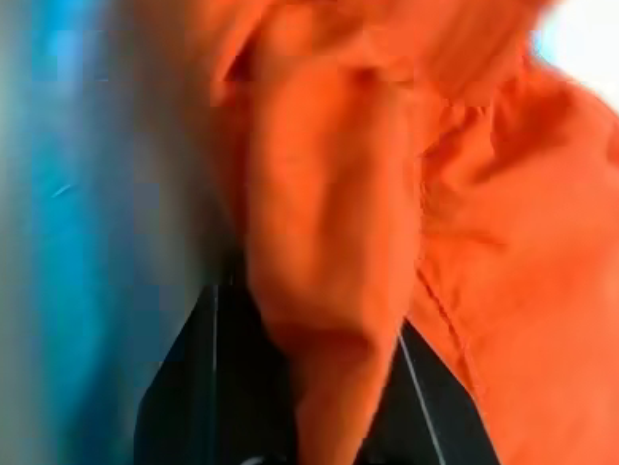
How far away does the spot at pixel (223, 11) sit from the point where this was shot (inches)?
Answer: Close to 2.9 inches.
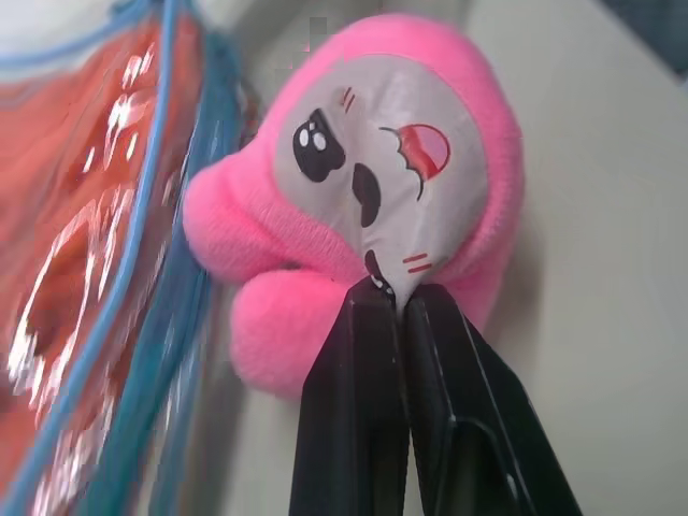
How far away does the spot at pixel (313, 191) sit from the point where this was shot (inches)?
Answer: Close to 4.0 inches.
